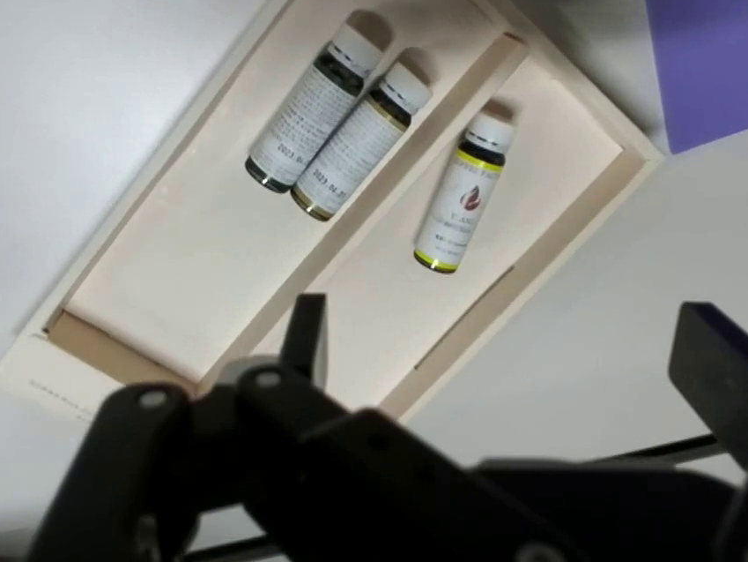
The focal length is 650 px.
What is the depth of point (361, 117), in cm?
28.4
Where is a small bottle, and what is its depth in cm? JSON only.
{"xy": [377, 122], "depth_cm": 28.2}
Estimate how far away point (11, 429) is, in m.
0.35
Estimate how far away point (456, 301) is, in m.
0.34
